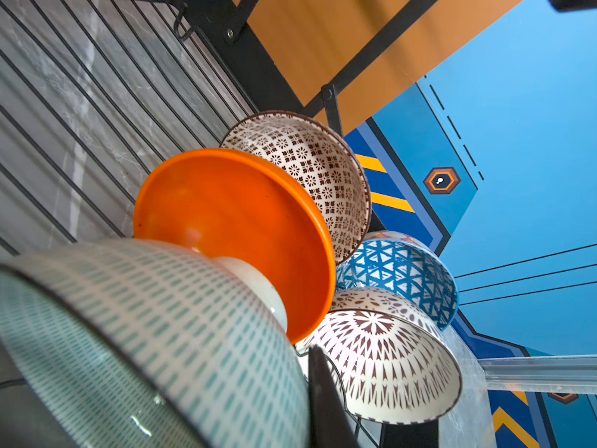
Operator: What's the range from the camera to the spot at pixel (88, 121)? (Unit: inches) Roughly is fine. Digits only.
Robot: 7
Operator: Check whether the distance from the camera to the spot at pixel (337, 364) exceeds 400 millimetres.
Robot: no
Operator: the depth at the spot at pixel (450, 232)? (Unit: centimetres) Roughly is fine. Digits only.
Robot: 42
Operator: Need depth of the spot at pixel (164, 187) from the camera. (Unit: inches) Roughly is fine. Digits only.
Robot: 5
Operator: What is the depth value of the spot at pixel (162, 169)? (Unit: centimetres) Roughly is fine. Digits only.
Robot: 12
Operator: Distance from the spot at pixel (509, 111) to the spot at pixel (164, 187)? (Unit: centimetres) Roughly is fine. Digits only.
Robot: 38
